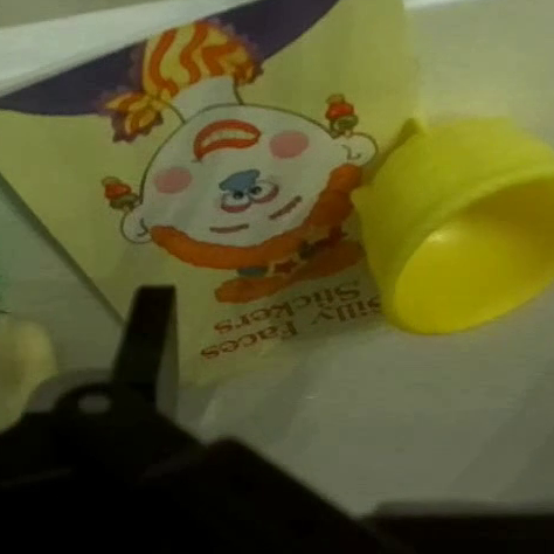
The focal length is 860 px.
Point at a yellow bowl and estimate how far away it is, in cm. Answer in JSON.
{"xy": [518, 202], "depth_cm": 21.2}
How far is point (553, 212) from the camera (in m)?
0.214
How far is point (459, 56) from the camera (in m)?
0.209
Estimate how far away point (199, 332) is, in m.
0.276
